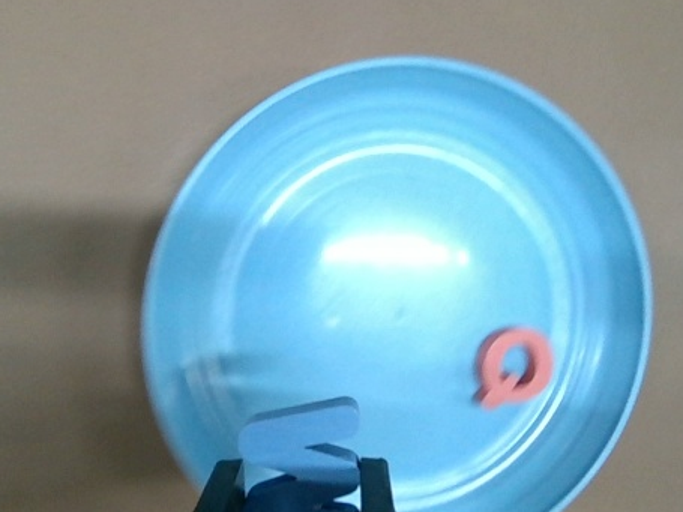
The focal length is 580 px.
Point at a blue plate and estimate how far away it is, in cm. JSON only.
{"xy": [398, 215], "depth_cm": 23.6}
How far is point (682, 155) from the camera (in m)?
0.26
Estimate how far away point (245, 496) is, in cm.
15.2
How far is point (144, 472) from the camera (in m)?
0.23
